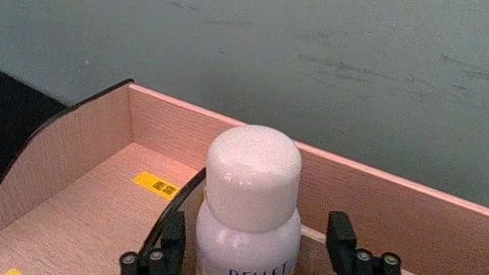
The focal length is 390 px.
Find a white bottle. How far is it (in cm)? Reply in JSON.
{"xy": [248, 220], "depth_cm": 13.8}
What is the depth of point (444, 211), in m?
0.21
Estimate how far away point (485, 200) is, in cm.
26.7
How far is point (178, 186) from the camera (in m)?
0.28
